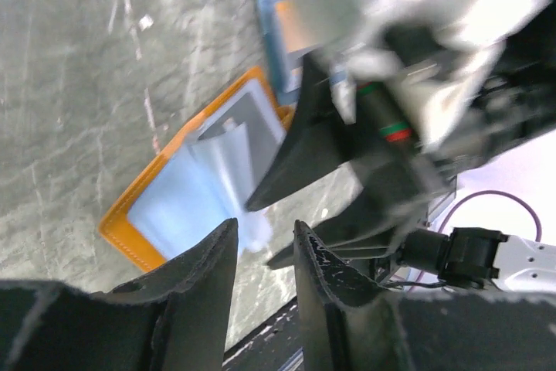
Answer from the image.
(1) what's the side-to-side gap from the fingers to the orange cover at pixel 119,232
Solution: Left by 8.7cm.
(2) How much more forward travel do the fingers need to be level with the orange cover at pixel 119,232?
Solution: 2.0cm.
